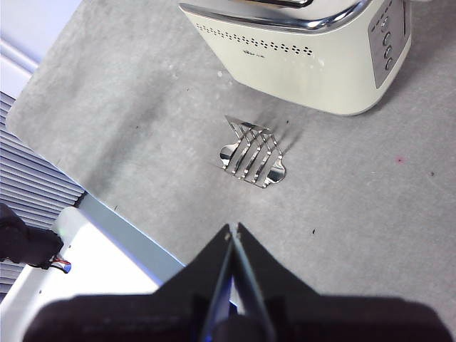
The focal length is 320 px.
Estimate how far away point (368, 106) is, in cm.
39.8
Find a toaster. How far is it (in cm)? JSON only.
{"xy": [330, 56], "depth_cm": 31.4}
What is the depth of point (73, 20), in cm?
87.2
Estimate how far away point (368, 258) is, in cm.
36.3
